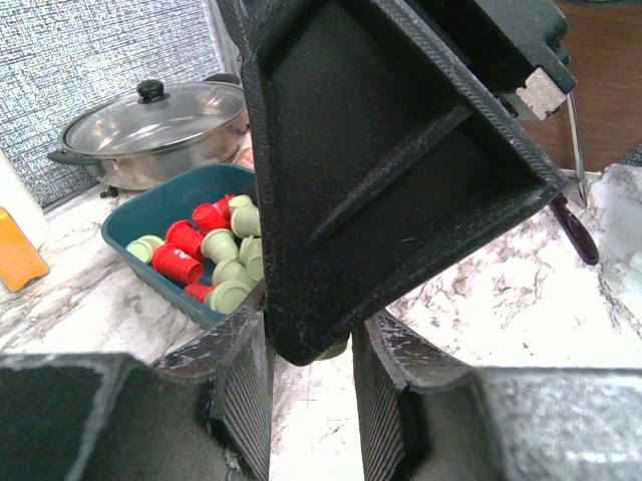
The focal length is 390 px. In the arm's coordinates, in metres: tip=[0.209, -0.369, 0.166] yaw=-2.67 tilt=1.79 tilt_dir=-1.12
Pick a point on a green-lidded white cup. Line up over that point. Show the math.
Green-lidded white cup: at (219, 246)
Going straight down, the gripper lands at: (336, 472)
Error right in the image ≈ -0.108 m
Error up in the image ≈ 0.202 m
Image right, in the arm's axes = (cos(yaw), sin(yaw)) = (cos(-2.67), sin(-2.67)) = (-0.891, -0.454)
Image up, in the arm's axes = (-sin(yaw), cos(yaw)) = (0.454, -0.891)
Move = error right · image right + error up · image up = -0.108 · (-0.891, -0.454) + 0.202 · (0.454, -0.891) = (0.188, -0.131) m
Goal = tip + move = (0.209, -0.369) + (0.188, -0.131) = (0.397, -0.500) m
Distance to move = √(0.188² + (-0.131)²) = 0.229 m
Already lined up (within 0.02 m)? 0.229 ≥ 0.02, so no
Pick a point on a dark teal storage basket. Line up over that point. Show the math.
Dark teal storage basket: at (171, 202)
Going straight down, the gripper lands at: (336, 472)
Error right in the image ≈ -0.176 m
Error up in the image ≈ 0.275 m
Image right, in the arm's axes = (cos(yaw), sin(yaw)) = (cos(-2.67), sin(-2.67)) = (-0.891, -0.454)
Image up, in the arm's axes = (-sin(yaw), cos(yaw)) = (0.454, -0.891)
Move = error right · image right + error up · image up = -0.176 · (-0.891, -0.454) + 0.275 · (0.454, -0.891) = (0.282, -0.165) m
Goal = tip + move = (0.209, -0.369) + (0.282, -0.165) = (0.491, -0.534) m
Distance to move = √(0.282² + (-0.165)²) = 0.327 m
Already lined up (within 0.02 m)? 0.327 ≥ 0.02, so no
